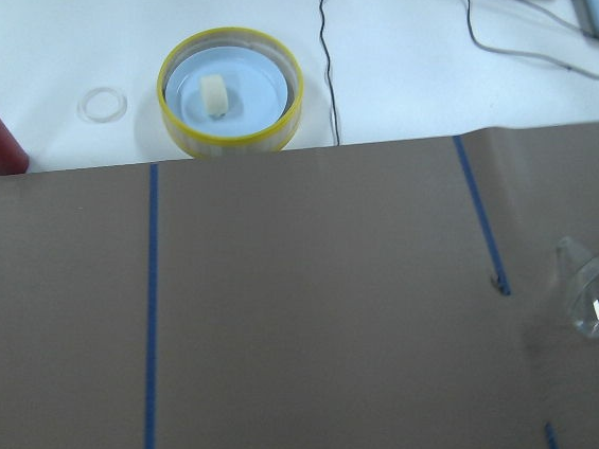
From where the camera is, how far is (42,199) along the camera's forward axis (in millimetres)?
578

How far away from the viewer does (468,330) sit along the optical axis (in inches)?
22.07

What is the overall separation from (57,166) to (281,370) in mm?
376

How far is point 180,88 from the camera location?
668 millimetres

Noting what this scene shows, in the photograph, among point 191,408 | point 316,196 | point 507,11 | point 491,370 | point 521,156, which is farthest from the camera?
point 507,11

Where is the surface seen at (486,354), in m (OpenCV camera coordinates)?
(0.207, 0.144, 0.550)

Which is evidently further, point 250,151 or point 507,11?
point 507,11

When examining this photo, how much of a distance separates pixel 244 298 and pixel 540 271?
1.178ft

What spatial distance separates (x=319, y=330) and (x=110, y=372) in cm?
22.1

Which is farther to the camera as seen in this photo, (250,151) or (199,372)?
(250,151)

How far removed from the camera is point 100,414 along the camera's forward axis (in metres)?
0.484

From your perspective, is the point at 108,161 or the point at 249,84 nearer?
the point at 108,161

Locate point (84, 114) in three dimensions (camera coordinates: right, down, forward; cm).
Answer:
(-28.7, -14.6, 65.0)

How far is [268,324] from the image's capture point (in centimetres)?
54.0

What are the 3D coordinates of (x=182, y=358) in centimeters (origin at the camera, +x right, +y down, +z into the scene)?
(-12.2, 14.0, 51.5)

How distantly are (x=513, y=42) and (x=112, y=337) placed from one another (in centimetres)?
73.5

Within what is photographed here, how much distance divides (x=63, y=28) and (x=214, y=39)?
23.1 cm

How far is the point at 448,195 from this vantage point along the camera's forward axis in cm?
63.8

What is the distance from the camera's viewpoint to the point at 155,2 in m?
0.749

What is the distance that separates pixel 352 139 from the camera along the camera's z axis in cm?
69.0

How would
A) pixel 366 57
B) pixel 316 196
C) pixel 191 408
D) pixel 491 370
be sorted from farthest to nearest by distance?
pixel 366 57 > pixel 316 196 > pixel 491 370 > pixel 191 408

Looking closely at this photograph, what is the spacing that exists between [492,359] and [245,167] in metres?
0.367

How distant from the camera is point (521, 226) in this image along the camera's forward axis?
0.629m
